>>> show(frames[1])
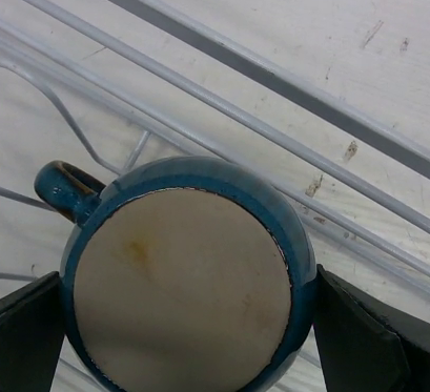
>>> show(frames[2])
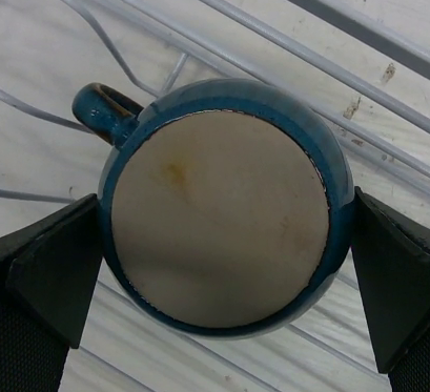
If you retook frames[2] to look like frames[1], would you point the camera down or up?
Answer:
Up
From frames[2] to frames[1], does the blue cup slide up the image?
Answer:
No
